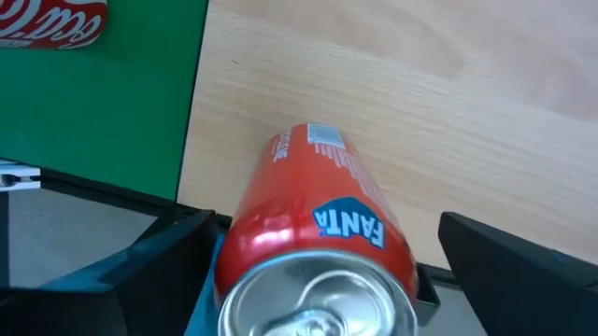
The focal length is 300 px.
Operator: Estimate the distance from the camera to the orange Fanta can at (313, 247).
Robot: Approximately 8.3 centimeters
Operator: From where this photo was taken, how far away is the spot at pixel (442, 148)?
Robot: Approximately 19.7 centimeters
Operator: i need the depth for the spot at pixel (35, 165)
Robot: Approximately 24.7 centimeters
